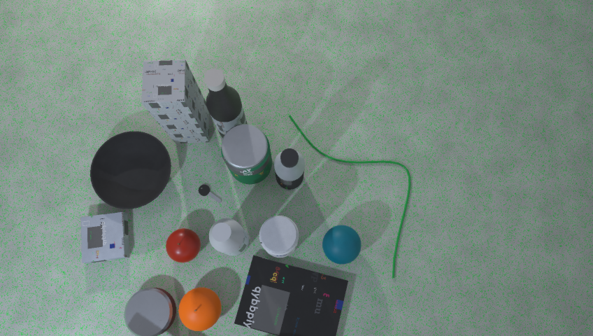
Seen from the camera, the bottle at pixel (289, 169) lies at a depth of seventy-four centimetres.
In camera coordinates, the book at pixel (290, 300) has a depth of eighty centimetres.
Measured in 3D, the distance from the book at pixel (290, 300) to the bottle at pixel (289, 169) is twenty-four centimetres.
